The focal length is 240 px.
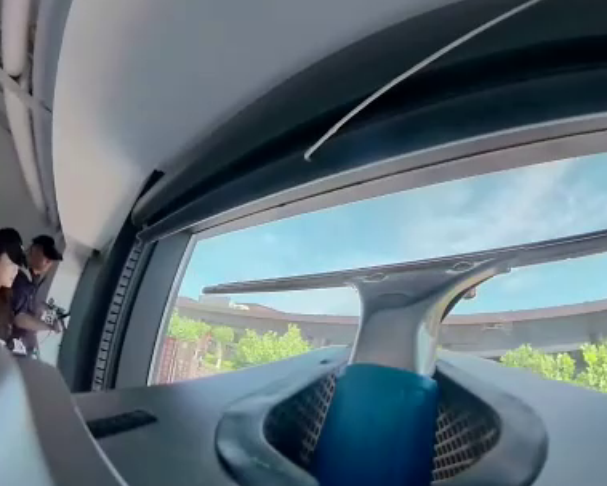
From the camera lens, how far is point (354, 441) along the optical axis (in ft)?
0.22

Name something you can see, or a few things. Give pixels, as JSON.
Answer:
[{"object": "blue handle", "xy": [364, 457]}, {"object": "long thin blade", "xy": [574, 244]}]

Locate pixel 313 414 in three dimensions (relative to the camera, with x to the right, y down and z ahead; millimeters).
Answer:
(0, 60, 78)

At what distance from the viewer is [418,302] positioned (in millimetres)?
91

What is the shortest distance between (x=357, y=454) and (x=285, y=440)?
23mm

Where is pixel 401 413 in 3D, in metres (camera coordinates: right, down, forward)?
(0.029, 0.058, 0.068)

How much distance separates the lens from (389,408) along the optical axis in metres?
0.07

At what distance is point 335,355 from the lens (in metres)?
0.09

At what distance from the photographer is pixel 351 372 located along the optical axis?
8.4cm

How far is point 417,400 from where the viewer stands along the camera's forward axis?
0.07 meters

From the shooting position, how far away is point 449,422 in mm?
63

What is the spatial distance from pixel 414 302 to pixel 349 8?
228mm

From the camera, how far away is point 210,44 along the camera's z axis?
0.21 metres
